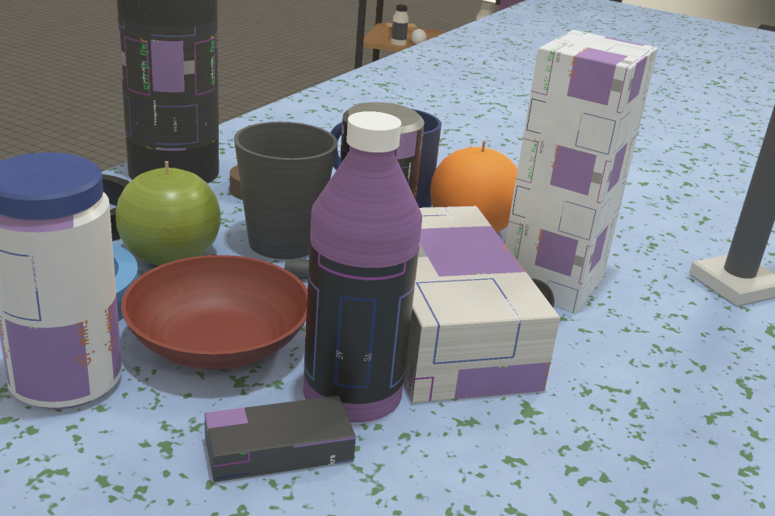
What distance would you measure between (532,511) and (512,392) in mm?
108

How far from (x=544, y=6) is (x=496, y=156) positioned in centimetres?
103.3

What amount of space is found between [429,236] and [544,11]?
1.127 meters

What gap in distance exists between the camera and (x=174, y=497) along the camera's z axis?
47.9 centimetres

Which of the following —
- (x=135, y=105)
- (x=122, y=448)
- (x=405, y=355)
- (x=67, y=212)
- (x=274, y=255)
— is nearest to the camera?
(x=67, y=212)

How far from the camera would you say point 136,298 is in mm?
603

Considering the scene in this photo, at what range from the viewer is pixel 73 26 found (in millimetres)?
4015

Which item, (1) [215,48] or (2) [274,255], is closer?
(2) [274,255]

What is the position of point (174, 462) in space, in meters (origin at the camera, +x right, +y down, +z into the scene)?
(-0.124, 0.119, 0.504)

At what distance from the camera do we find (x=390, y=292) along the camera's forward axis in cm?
50.7

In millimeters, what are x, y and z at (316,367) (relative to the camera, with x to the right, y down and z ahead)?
(-45, 68, 540)

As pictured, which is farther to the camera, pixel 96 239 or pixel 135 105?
pixel 135 105

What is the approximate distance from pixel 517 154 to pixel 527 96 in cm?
22.2

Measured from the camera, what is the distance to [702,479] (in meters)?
0.529

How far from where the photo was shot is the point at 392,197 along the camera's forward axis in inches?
19.24

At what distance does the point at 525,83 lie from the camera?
1.225 m

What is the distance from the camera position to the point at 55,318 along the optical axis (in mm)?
498
